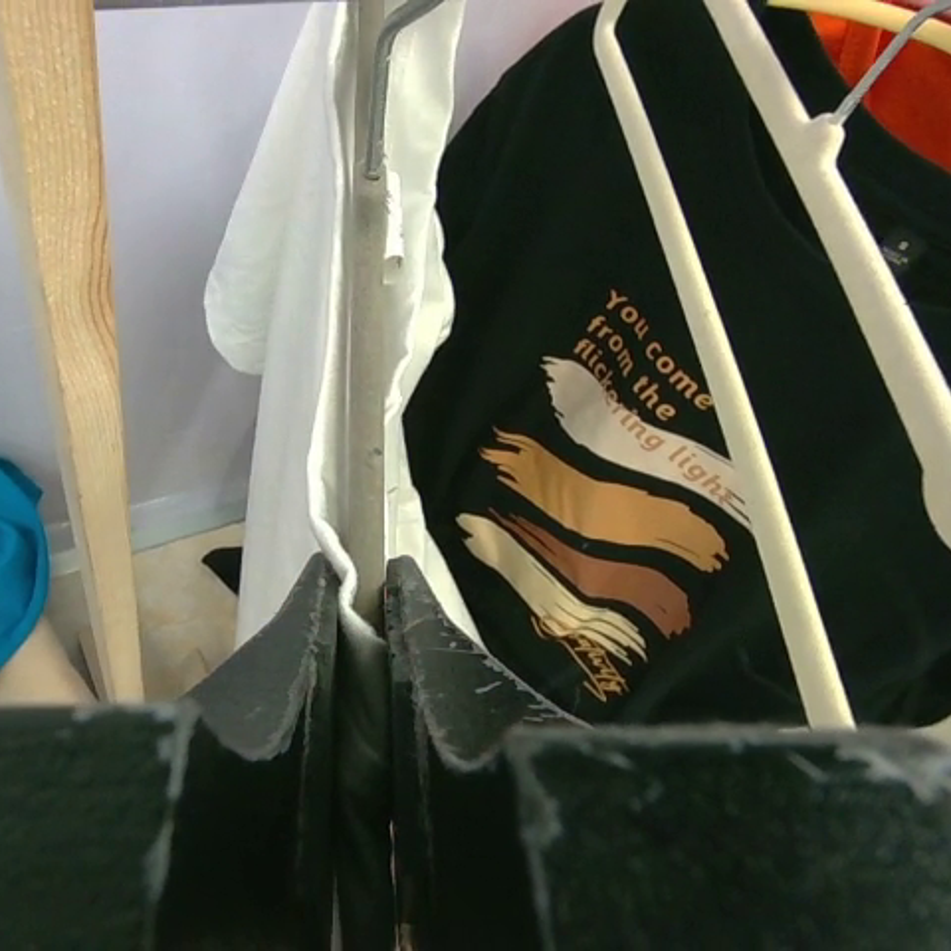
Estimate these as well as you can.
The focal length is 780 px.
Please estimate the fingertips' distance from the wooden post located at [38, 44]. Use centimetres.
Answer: 10.0 cm.
